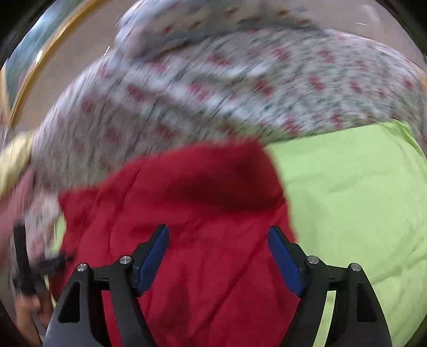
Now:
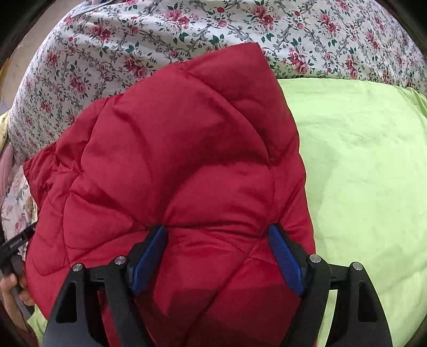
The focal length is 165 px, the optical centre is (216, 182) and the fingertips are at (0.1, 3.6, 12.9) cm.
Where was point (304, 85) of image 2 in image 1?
[295, 146]
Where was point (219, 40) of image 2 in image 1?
[230, 116]
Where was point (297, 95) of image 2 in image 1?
[288, 156]
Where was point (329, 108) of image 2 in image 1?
[313, 164]
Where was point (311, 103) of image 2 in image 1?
[300, 161]
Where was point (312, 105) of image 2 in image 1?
[301, 163]
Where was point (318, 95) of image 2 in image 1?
[306, 153]
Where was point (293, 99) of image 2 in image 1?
[286, 161]
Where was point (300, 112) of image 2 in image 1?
[290, 171]
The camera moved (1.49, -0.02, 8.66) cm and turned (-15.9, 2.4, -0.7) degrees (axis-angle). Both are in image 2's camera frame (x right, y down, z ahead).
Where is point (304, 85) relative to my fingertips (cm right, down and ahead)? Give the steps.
In image 1: (295, 146)
Lens distortion: too large to triangulate
Depth by eye ≈ 21.8 cm
Right of the camera ≈ 15.2 cm
Down from the camera ≈ -16.8 cm
From the fingertips = (right, down, depth) - fingertips = (15.2, -16.8, 21.8) - (0.1, 3.6, 12.9) = (15.1, -20.4, 8.9) cm
Is that point where the fingertips would close? no
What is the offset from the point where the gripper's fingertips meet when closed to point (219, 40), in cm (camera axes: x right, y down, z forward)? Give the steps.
In image 1: (230, 116)
Lens distortion: too large to triangulate
Depth by eye ≈ 18.9 cm
Right of the camera ≈ 0.4 cm
Down from the camera ≈ -22.5 cm
From the fingertips = (right, down, depth) - fingertips = (0.4, -22.5, 18.9) - (0.1, 3.6, 12.9) = (0.3, -26.1, 6.0) cm
Is that point where the fingertips would close? no
